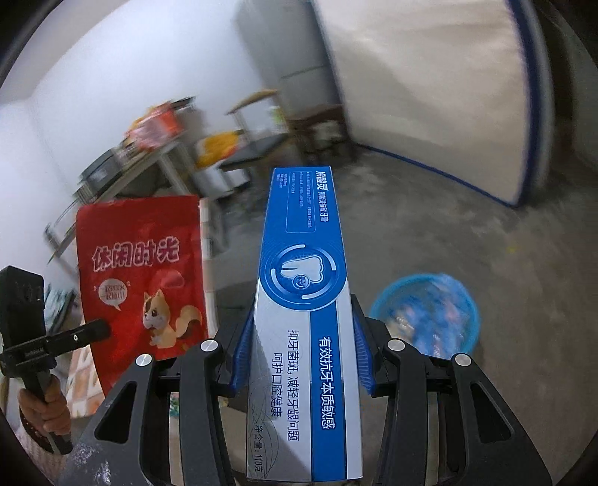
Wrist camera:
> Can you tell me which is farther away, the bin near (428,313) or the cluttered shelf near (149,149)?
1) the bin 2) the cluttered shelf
2) the cluttered shelf
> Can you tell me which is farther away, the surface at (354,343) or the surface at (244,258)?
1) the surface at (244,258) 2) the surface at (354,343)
1) the surface at (244,258)
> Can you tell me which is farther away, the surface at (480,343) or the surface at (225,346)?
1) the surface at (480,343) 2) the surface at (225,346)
1) the surface at (480,343)
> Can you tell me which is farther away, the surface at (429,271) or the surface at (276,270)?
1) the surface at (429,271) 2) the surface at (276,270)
1) the surface at (429,271)
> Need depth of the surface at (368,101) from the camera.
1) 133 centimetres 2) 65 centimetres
1) 133 centimetres
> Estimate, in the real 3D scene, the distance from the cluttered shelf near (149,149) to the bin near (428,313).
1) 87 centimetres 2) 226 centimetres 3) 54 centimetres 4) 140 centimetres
4) 140 centimetres
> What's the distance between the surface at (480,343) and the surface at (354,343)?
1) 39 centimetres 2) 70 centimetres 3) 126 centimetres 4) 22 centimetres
2) 70 centimetres
